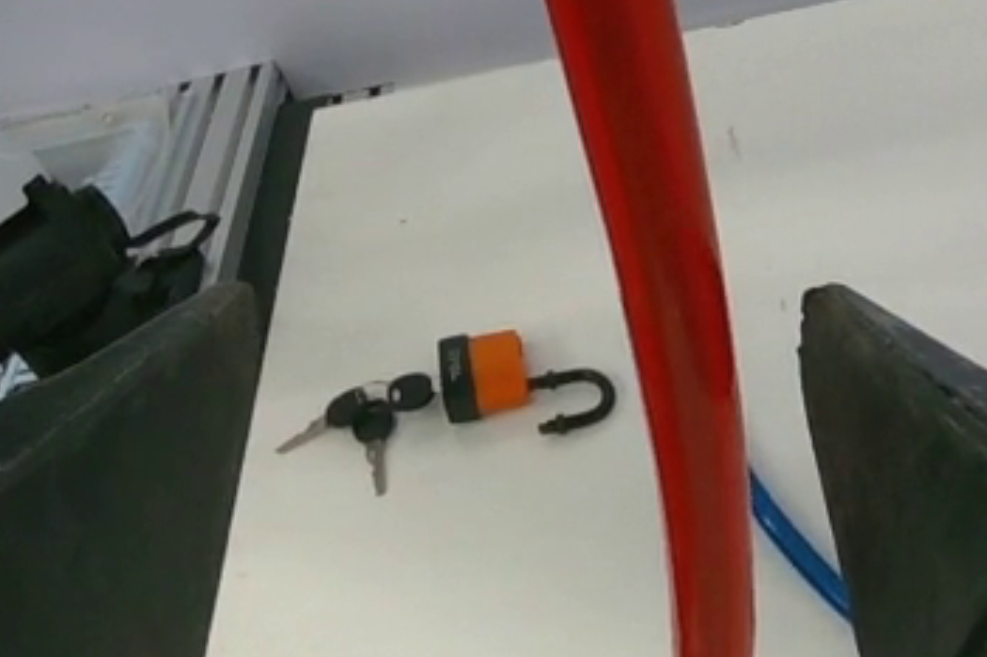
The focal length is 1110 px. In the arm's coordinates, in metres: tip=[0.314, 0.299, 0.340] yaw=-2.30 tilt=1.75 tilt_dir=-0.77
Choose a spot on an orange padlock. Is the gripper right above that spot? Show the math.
Orange padlock: at (486, 379)
Spot straight below the gripper: below the picture
Offset right in the picture: about -0.093 m
Offset up in the picture: about 0.257 m
Picture right, in the arm's axes = (cos(yaw), sin(yaw)) = (cos(-2.30), sin(-2.30)) = (-0.666, -0.746)
Picture up, in the arm's axes = (-sin(yaw), cos(yaw)) = (0.746, -0.666)
Move = offset right * picture right + offset up * picture up = -0.093 * (-0.666, -0.746) + 0.257 * (0.746, -0.666) = (0.254, -0.102) m
Goal = tip + move = (0.314, 0.299) + (0.254, -0.102) = (0.568, 0.197) m
Distance to move = sqrt(0.254^2 + (-0.102)^2) = 0.274 m
Lined up (within 0.02 m)? 0.274 >= 0.02, so no
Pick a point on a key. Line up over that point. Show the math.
Key: at (348, 401)
Spot straight below the gripper: below the picture
Offset right in the picture: about -0.169 m
Offset up in the picture: about 0.263 m
Picture right, in the arm's axes = (cos(yaw), sin(yaw)) = (cos(-2.30), sin(-2.30)) = (-0.666, -0.746)
Picture up, in the arm's axes = (-sin(yaw), cos(yaw)) = (0.746, -0.666)
Move = offset right * picture right + offset up * picture up = -0.169 * (-0.666, -0.746) + 0.263 * (0.746, -0.666) = (0.309, -0.049) m
Goal = tip + move = (0.314, 0.299) + (0.309, -0.049) = (0.623, 0.250) m
Distance to move = sqrt(0.309^2 + (-0.049)^2) = 0.313 m
Lined up before the move (within 0.02 m)? 0.313 >= 0.02, so no
